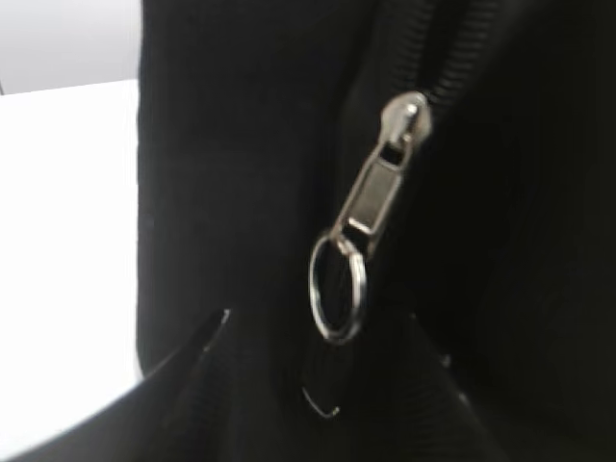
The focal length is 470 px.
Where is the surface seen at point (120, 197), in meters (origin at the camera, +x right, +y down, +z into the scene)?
(-0.114, -0.012, 0.286)

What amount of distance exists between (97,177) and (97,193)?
1.6 centimetres

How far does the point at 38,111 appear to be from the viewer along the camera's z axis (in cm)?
34.1

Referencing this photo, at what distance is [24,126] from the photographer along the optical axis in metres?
0.326

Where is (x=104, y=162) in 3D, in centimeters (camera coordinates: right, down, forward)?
(-13.4, -3.6, 30.8)

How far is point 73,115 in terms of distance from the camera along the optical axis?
34.3 cm

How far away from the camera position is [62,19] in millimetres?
410

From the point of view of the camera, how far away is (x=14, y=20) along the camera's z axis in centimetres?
39.3

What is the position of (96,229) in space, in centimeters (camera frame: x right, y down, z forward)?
(-11.9, 0.7, 26.4)

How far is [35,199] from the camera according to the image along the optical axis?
10.74 inches

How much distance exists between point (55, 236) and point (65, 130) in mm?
104

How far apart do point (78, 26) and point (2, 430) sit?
0.354 m

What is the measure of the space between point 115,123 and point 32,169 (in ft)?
0.234

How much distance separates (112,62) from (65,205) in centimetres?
23.0

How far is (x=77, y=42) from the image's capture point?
426 mm

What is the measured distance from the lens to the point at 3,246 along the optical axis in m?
0.245

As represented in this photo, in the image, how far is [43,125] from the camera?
328mm
